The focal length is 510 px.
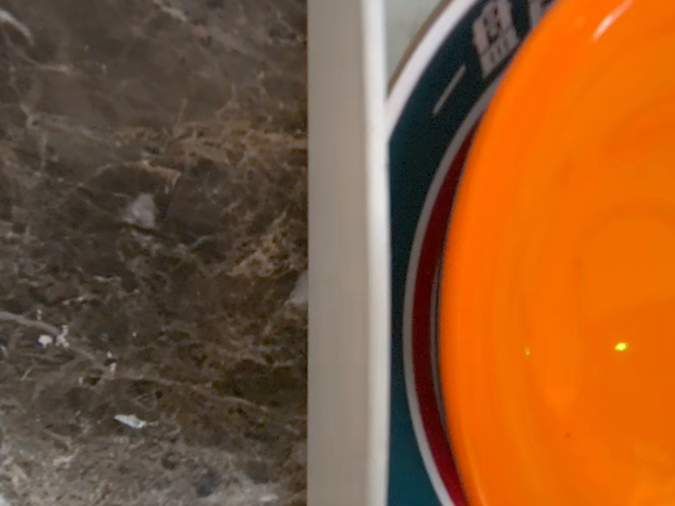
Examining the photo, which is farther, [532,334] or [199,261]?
[199,261]

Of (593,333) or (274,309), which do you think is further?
(274,309)

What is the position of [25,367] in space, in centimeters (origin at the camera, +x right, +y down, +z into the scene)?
(-7.7, 2.7, 12.1)

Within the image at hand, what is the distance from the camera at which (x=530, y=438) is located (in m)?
0.10

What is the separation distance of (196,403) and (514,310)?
0.08 metres

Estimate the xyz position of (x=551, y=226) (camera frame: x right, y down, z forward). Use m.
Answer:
(0.044, -0.004, 0.110)

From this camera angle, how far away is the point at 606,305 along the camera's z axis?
0.12 meters

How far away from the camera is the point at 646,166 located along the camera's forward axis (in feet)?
0.39

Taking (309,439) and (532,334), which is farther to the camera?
(309,439)

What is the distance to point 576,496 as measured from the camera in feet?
0.35

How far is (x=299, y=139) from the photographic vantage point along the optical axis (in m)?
0.14

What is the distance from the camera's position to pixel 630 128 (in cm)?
11.7

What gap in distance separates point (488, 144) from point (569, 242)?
0.03 meters

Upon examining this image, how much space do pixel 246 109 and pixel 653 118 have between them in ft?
0.31

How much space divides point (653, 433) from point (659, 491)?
1.2 centimetres

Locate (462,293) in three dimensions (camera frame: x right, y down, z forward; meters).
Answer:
(0.023, 0.008, 0.098)

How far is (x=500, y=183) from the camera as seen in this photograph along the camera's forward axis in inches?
4.01

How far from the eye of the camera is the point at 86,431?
4.86 inches

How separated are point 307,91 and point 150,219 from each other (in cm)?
5.2

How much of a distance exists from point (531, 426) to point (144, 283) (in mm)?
96

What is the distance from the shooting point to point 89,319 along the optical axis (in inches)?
4.93
